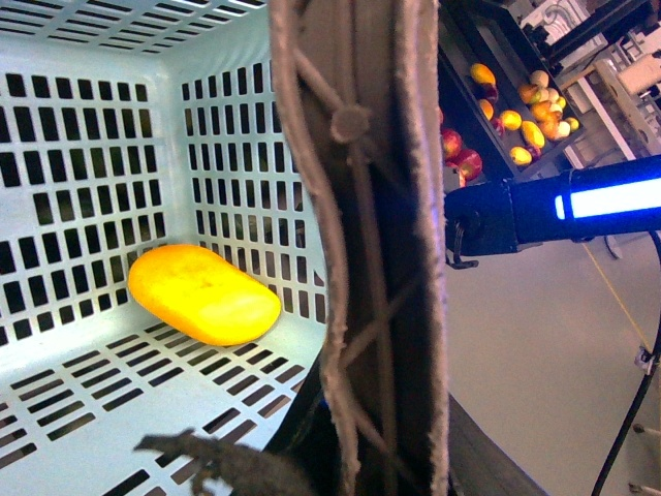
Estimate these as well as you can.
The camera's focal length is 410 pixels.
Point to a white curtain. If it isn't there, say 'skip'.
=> skip
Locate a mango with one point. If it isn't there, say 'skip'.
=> 203,292
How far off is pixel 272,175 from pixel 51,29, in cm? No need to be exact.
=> 15
